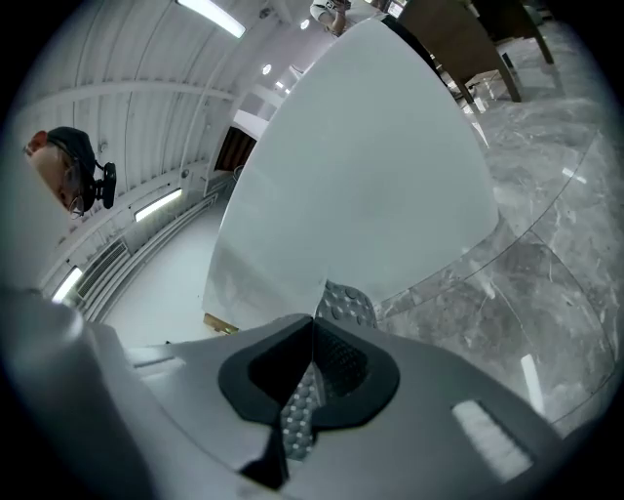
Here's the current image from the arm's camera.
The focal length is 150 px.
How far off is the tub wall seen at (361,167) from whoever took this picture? 0.251 metres
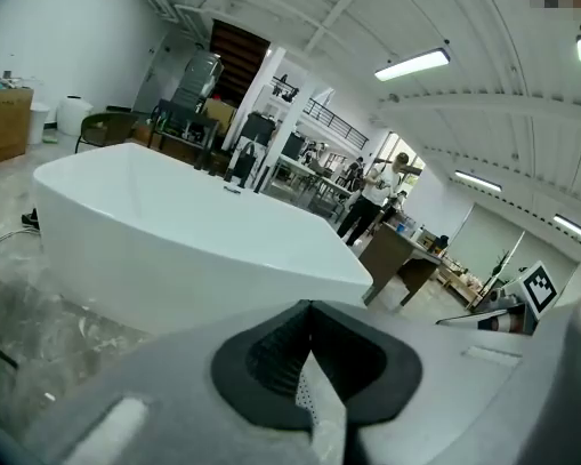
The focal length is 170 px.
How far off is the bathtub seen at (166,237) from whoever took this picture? 0.426 metres
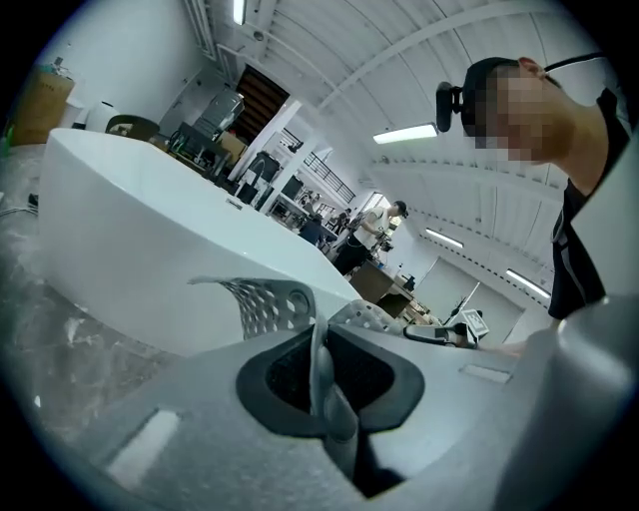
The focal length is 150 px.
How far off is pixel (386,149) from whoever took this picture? 2.671 metres
